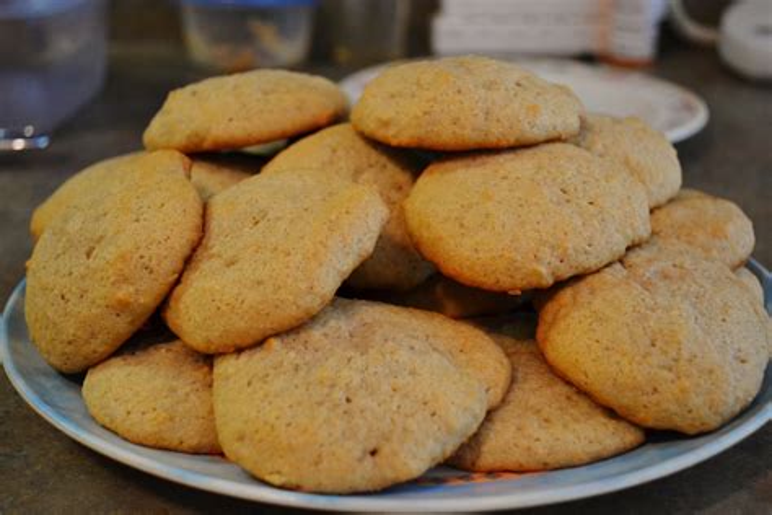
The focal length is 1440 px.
Of the two objects, the stack of cookies and the cookie at (344, 404), the larger is the stack of cookies.
From the lens, the white ceramic plate at (601, 92) is about 74 centimetres away.
The distance separating the white ceramic plate at (601, 92) and the cookie at (344, 404) is roughly 38 centimetres.
The estimated depth of the cookie at (344, 404) from the camera is 40 centimetres.
